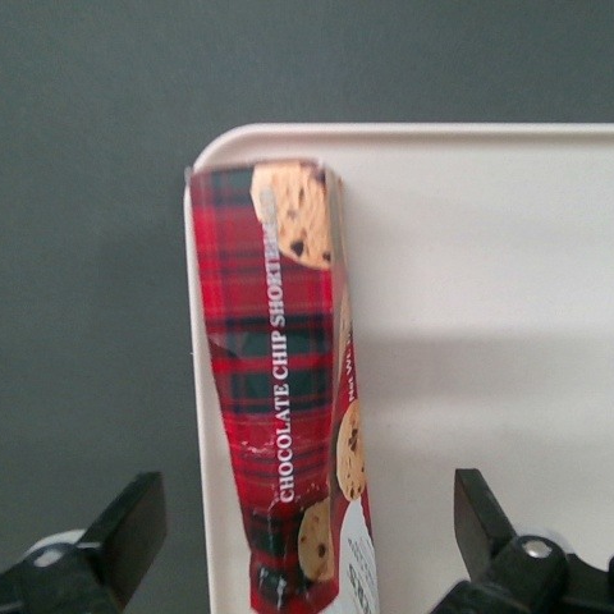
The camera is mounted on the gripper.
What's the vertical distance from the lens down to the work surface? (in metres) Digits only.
0.222
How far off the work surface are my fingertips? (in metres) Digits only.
0.068
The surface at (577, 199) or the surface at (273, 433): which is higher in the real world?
surface at (273, 433)
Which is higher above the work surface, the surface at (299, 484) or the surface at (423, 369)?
surface at (299, 484)
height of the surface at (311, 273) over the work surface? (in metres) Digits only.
0.092
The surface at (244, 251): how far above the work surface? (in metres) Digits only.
0.093
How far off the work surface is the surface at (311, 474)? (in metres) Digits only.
0.087
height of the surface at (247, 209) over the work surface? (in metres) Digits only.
0.092
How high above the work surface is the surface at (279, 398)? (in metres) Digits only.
0.093
